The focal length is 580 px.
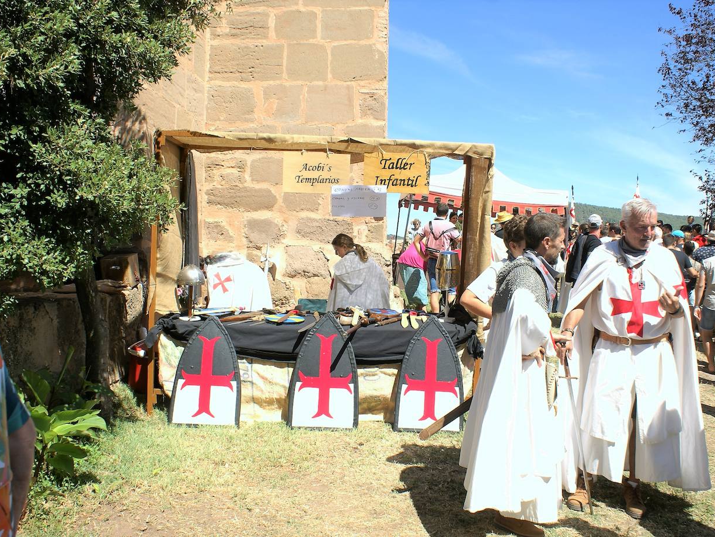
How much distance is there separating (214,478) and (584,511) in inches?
91.8

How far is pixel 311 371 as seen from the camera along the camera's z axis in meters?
4.76

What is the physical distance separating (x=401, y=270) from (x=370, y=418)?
4635mm

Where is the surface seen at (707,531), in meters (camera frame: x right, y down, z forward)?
(2.01, 1.51, 3.27)

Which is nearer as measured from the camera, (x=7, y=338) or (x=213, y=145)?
(x=7, y=338)

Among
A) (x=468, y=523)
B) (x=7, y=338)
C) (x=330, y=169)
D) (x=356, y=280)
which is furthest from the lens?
(x=356, y=280)

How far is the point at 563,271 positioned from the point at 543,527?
7.55 meters

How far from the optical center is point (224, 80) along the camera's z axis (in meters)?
7.66

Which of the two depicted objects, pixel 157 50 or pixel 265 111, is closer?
pixel 157 50

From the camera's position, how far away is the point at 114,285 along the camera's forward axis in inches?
209

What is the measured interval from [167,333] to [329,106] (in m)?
3.89

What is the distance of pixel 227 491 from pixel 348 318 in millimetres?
1819

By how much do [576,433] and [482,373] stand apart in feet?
2.30

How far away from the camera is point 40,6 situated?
3.12 meters

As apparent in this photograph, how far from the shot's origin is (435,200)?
41.2ft

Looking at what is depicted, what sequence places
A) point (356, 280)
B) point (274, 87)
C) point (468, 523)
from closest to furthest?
point (468, 523)
point (356, 280)
point (274, 87)

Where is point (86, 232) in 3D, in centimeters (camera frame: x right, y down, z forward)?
(-163, -21, 354)

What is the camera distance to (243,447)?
169 inches

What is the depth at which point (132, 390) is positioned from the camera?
528 centimetres

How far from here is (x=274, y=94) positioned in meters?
7.59

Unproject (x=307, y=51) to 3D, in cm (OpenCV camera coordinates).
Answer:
(-65, -280, 749)

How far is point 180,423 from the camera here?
4727 mm

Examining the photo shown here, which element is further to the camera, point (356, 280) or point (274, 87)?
point (274, 87)
